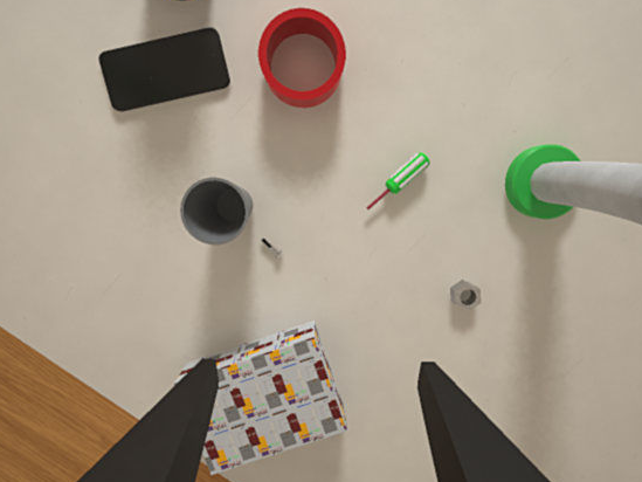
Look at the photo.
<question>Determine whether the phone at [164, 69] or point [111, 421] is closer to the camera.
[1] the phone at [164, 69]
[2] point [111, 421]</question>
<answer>1</answer>
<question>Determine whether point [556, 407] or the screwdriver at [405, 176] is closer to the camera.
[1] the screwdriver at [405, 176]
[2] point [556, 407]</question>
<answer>1</answer>
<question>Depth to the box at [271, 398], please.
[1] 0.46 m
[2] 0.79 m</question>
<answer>1</answer>
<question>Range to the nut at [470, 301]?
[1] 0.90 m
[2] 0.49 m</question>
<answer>2</answer>
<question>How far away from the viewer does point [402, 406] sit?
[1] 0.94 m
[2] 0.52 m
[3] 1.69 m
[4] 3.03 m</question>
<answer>2</answer>
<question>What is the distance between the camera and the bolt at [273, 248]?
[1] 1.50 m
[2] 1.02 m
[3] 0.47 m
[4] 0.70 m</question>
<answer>3</answer>
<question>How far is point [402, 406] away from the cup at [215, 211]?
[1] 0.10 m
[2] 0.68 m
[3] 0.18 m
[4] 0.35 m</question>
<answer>4</answer>
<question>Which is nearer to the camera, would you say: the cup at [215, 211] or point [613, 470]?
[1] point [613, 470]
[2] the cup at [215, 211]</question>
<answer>2</answer>
